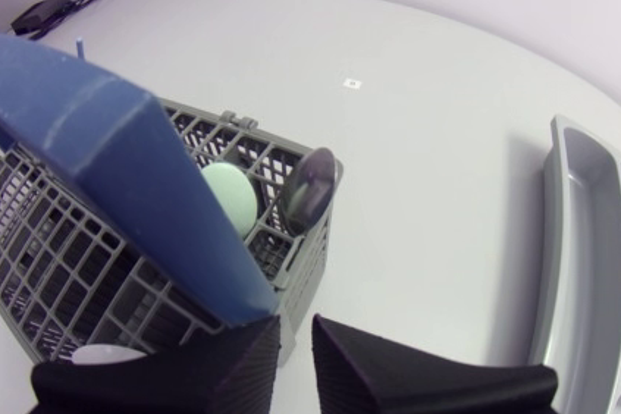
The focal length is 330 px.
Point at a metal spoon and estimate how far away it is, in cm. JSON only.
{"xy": [313, 179], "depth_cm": 10.8}
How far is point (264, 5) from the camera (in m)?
0.45
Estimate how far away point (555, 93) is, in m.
0.34
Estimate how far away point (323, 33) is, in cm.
39.4
